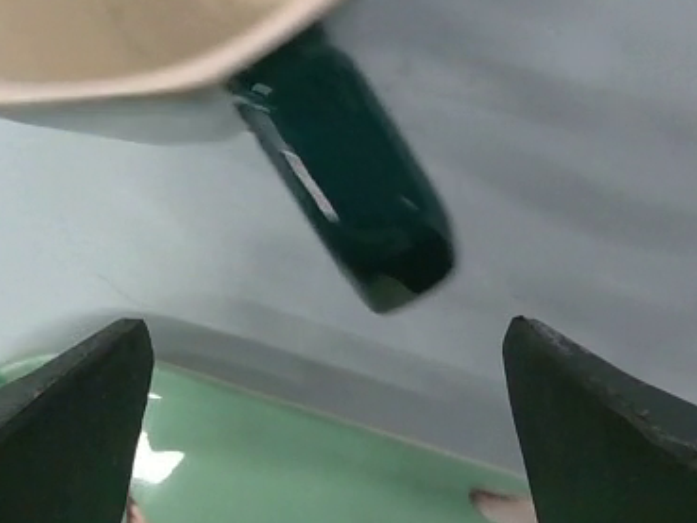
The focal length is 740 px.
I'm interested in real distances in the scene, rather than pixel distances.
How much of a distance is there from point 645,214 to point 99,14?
0.488ft

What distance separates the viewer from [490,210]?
194mm

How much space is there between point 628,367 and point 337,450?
0.263ft

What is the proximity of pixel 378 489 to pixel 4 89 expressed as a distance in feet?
0.466

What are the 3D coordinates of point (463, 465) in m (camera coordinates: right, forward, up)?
(0.030, 0.192, -0.053)

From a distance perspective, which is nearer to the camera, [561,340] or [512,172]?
[561,340]

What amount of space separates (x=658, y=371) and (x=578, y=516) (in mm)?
101

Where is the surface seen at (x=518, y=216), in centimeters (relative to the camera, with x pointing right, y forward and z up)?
(4.4, 19.4, 1.2)

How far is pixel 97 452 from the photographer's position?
0.116m

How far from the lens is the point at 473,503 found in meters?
0.193

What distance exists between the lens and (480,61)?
192mm

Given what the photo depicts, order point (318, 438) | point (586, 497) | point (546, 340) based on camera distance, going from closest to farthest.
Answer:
point (586, 497)
point (546, 340)
point (318, 438)

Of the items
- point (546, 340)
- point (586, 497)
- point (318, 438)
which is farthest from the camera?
point (318, 438)

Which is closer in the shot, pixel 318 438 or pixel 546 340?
pixel 546 340

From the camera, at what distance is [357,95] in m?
0.095

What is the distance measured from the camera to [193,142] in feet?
0.620

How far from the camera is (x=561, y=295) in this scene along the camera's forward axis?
19.6 cm

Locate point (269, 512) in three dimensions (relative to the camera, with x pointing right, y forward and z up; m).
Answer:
(-0.021, 0.191, -0.065)

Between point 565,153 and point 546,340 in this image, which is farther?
point 565,153

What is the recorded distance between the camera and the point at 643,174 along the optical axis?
19.5 cm

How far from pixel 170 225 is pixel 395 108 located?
0.215 feet

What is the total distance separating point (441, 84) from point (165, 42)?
0.071 metres

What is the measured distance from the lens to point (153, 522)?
0.620ft
